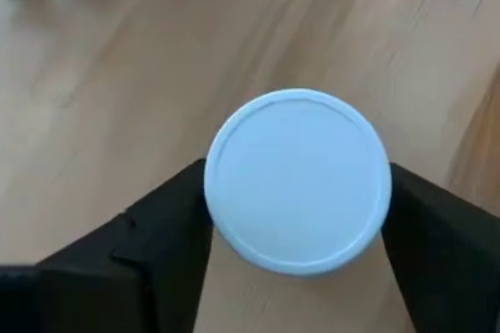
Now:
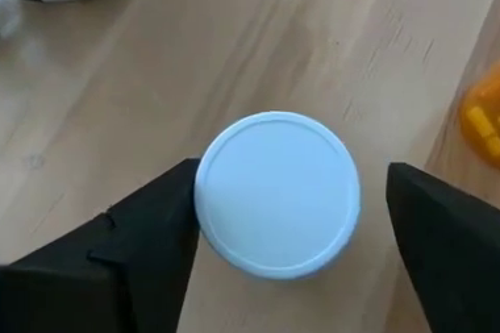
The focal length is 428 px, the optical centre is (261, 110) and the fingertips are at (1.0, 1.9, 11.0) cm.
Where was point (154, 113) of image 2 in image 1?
[186, 60]
